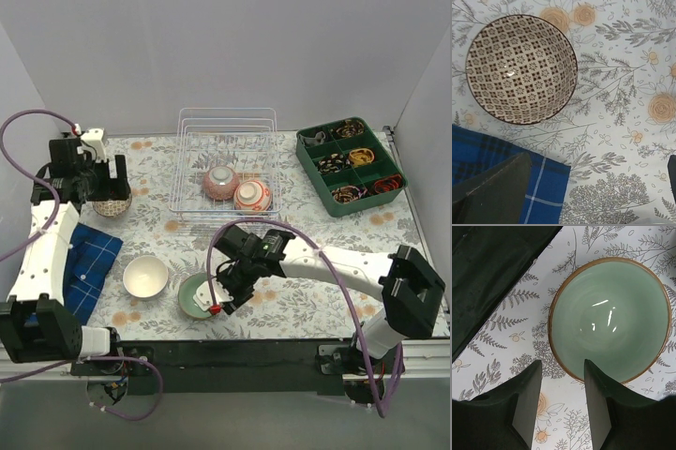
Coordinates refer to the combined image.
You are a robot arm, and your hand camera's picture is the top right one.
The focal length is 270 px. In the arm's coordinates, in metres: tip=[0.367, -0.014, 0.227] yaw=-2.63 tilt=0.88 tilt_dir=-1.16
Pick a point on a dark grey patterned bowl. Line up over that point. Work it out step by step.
Dark grey patterned bowl: pixel (522, 69)
Spot straight below the gripper: (581, 140)
Gap right in the image ≈ -0.075 m
Gap up in the image ≈ 0.089 m
Image right, in the arm's axes = (cos(yaw), sin(yaw)) = (cos(-2.63), sin(-2.63)) = (-0.872, -0.490)
Image up, in the arm's axes = (-sin(yaw), cos(yaw)) = (0.490, -0.872)
Move = gap right · image right + gap up · image up = -0.075 · (-0.872, -0.490) + 0.089 · (0.490, -0.872) = (0.109, -0.041) m
New position = tip + move = (0.367, -0.014) + (0.109, -0.041) = (0.476, -0.055) m
Length of the move = √(0.109² + (-0.041)²) = 0.116 m
Lined up before moving (within 0.02 m)? 0.116 ≥ 0.02, so no
